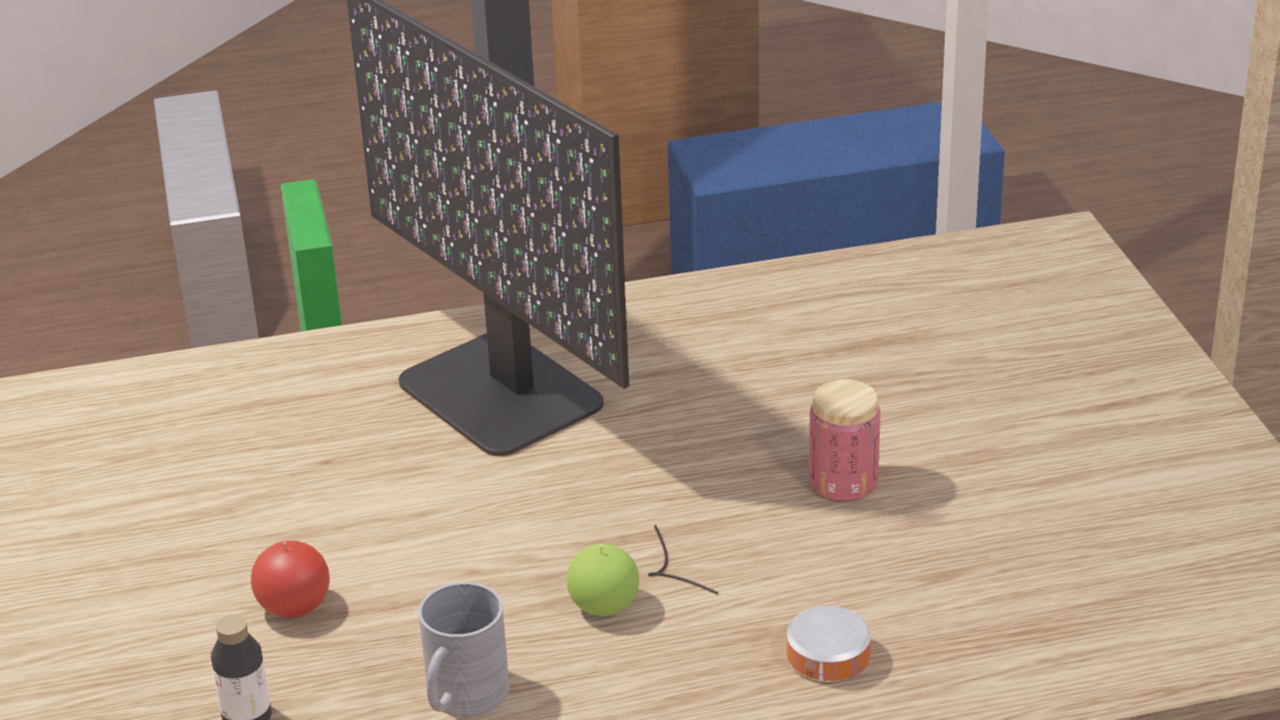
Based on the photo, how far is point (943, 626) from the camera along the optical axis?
234.3 centimetres

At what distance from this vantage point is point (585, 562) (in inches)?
92.29

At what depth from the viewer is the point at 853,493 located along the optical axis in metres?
2.512

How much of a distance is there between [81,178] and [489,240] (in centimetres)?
247.8

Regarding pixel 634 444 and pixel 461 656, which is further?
pixel 634 444

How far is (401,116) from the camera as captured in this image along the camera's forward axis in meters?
2.648

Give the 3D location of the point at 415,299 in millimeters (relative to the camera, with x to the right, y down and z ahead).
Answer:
(-434, -117, 4388)

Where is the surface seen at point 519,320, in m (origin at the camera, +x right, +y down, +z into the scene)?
(-0.141, -0.046, 2.652)

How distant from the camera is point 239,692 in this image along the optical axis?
2.216 m

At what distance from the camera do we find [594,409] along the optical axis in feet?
8.777

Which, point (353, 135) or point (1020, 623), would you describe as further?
point (353, 135)

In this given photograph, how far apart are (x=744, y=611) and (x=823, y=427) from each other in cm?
23.3

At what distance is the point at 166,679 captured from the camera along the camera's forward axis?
2315 millimetres

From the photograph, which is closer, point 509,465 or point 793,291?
point 509,465

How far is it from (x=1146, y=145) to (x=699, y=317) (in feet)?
7.316

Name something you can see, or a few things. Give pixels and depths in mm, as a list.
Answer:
- mug (464, 649): 2205 mm
- can (828, 643): 2274 mm

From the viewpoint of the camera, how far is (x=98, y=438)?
2.673 metres

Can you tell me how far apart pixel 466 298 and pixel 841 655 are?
2230 mm
